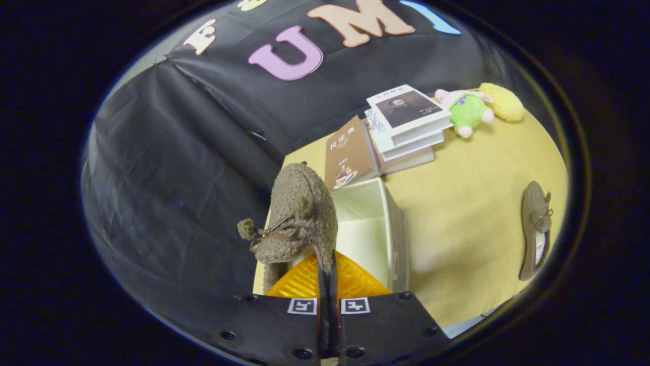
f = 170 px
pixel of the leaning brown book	(348, 157)
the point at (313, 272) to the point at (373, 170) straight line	0.31 meters
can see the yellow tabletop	Yes
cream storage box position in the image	(378, 223)
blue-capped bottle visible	No
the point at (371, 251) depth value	0.32 meters
